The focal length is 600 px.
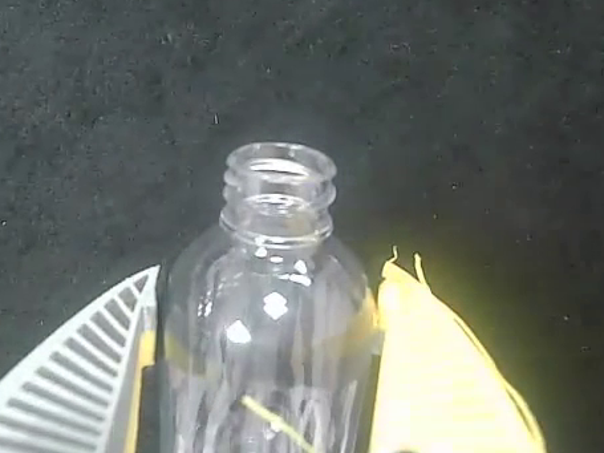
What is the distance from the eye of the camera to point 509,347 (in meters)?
0.22

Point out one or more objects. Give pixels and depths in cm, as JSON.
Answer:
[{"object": "uncapped bottle", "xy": [275, 342], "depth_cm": 11.1}]

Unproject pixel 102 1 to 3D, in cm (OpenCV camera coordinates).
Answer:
(-6.7, -7.5, 19.5)

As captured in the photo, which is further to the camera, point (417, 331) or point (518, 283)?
point (518, 283)

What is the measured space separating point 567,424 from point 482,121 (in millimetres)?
110

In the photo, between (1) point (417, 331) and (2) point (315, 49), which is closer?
(1) point (417, 331)

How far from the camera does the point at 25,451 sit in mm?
82

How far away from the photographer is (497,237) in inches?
8.39

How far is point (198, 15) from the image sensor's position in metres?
0.20

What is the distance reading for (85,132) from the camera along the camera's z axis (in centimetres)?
20.3

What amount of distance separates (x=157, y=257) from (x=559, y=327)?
0.14 m

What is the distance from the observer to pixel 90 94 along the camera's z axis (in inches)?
7.91

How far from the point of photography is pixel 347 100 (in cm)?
20.4

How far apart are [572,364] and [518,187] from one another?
0.07 metres

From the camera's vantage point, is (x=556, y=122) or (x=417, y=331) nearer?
(x=417, y=331)

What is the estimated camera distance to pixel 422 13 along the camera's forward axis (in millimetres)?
202

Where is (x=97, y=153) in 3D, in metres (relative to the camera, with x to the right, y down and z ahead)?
(-0.071, -0.025, 0.204)
